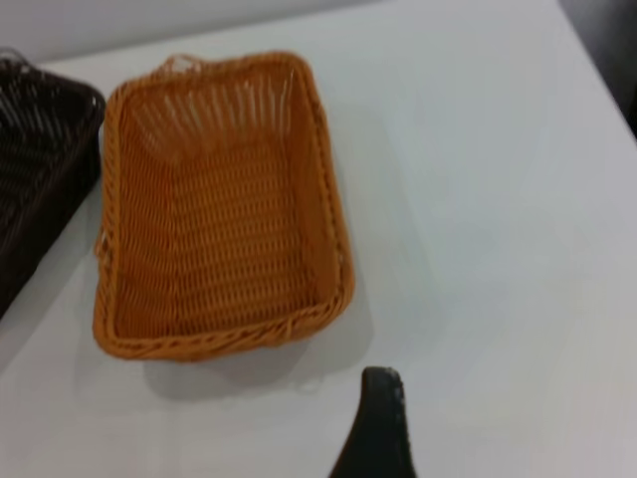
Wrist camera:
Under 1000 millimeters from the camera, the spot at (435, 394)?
Yes
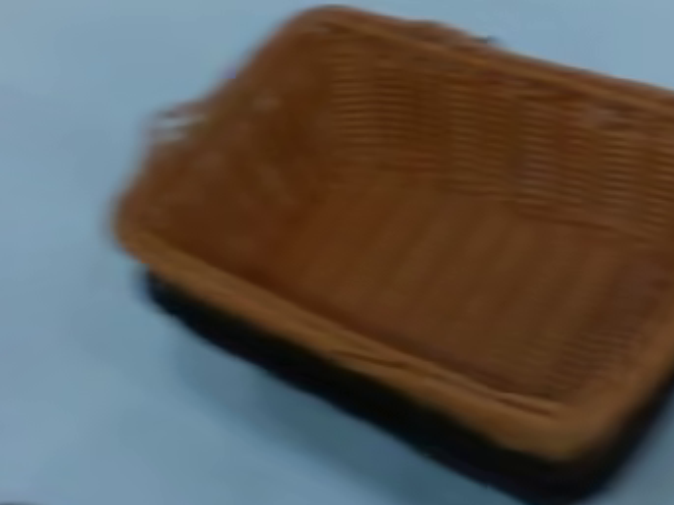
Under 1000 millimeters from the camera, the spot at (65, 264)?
Yes
